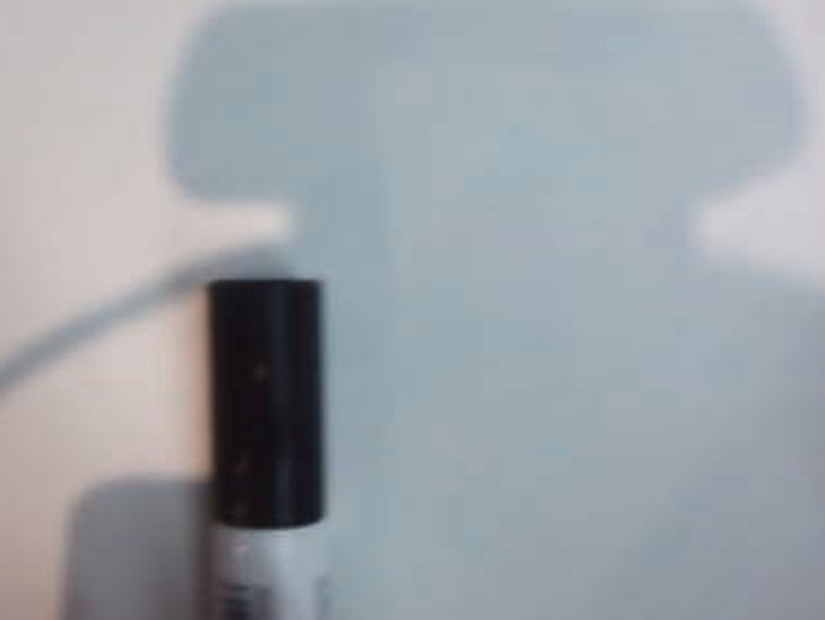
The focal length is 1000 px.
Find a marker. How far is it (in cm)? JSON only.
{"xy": [263, 484], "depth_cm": 12.4}
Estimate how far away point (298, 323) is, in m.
0.124
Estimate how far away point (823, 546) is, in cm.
13.2
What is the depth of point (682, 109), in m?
0.133
